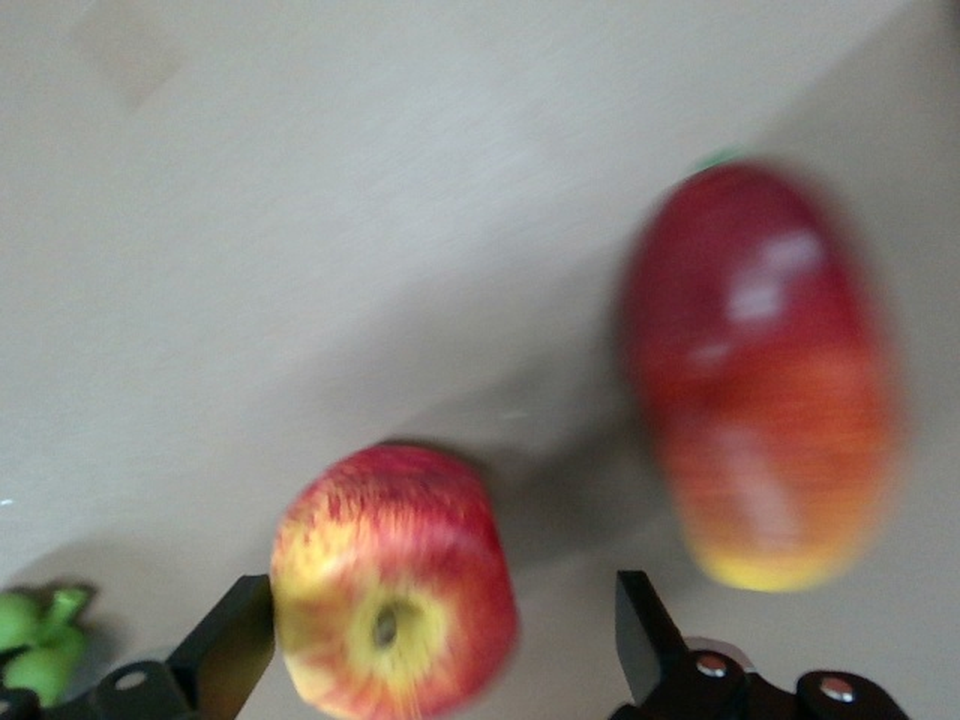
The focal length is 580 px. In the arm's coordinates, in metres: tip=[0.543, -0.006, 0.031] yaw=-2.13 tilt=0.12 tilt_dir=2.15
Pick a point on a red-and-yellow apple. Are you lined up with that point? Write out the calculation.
Red-and-yellow apple: at (393, 600)
Where the gripper would land: (448, 586)
Error right in the image: about -0.012 m
Error up in the image: about 0.004 m
Image right, in the arm's axes = (cos(yaw), sin(yaw)) = (cos(-2.13), sin(-2.13)) = (-0.531, -0.848)
Image up, in the arm's axes = (-sin(yaw), cos(yaw)) = (0.848, -0.531)
Move = error right * image right + error up * image up = -0.012 * (-0.531, -0.848) + 0.004 * (0.848, -0.531) = (0.010, 0.008) m
New position = tip + move = (0.543, -0.006) + (0.010, 0.008) = (0.553, 0.002) m
Distance to move = sqrt(0.010^2 + 0.008^2) = 0.013 m
Lined up (within 0.02 m)? 0.013 < 0.02, so yes
